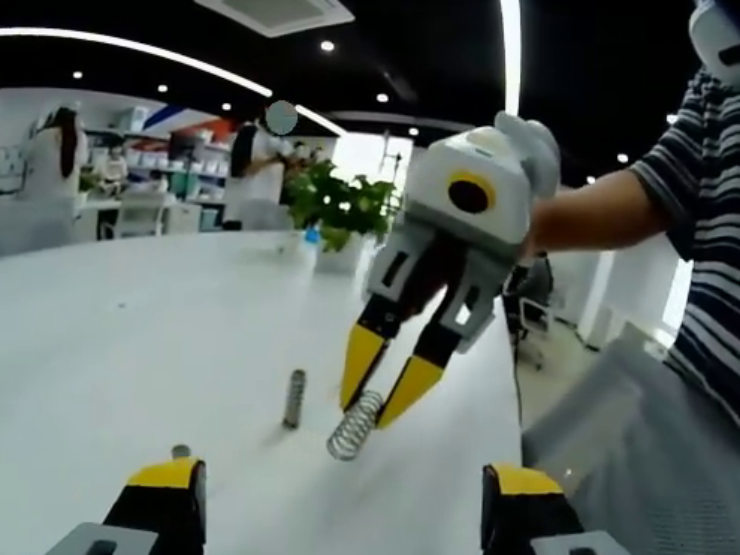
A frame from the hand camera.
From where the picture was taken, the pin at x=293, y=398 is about 250 millimetres away.
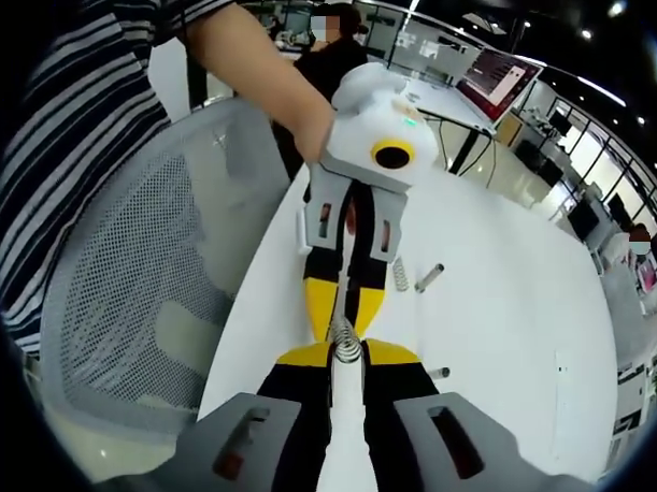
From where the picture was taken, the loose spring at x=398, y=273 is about 301 millimetres away.
